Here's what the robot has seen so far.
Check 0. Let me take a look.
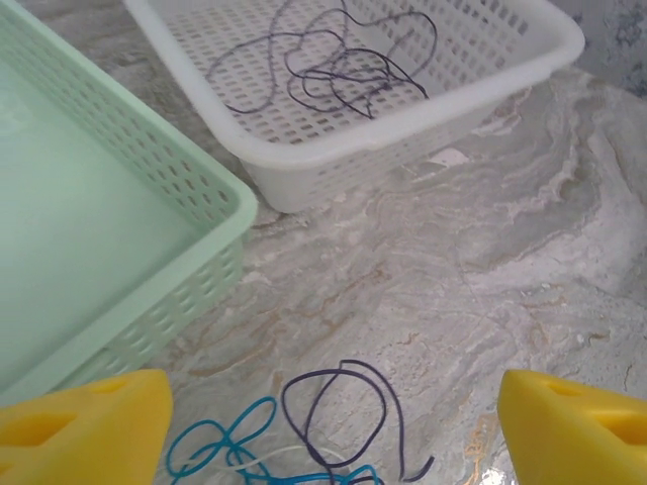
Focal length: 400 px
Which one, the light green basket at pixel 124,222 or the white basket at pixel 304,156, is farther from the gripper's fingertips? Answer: The light green basket.
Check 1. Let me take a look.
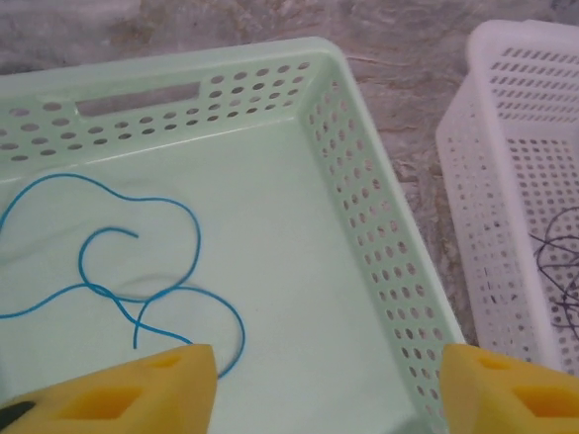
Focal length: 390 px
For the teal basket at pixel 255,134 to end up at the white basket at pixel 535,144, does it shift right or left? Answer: Right.
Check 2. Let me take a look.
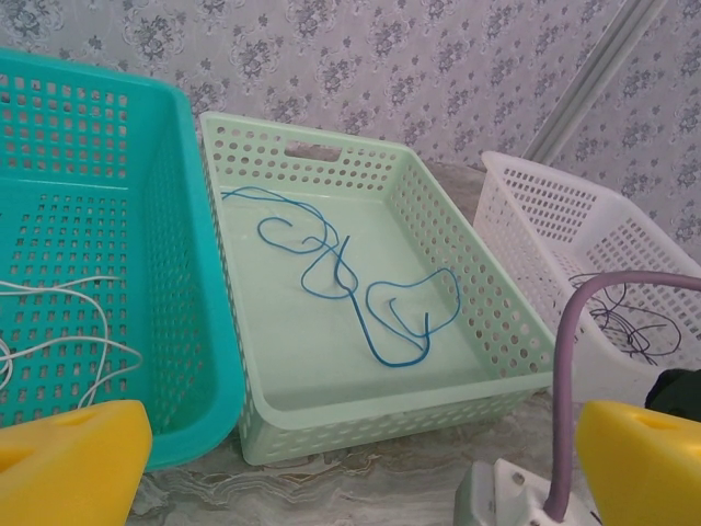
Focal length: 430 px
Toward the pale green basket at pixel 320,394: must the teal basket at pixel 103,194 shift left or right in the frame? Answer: Right.
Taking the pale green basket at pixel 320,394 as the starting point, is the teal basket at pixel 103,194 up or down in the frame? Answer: Up.
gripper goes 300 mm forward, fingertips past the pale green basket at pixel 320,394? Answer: Yes.
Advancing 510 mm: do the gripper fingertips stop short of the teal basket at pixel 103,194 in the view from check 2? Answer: No.
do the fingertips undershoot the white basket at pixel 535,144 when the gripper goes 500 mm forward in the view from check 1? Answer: No.
